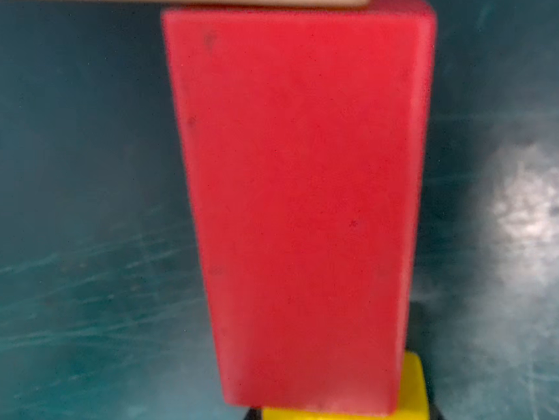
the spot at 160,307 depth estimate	9.0 cm.
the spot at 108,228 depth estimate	8.3 cm.
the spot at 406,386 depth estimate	7.5 cm.
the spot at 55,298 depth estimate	9.3 cm.
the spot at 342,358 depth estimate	6.2 cm.
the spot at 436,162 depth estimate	6.7 cm.
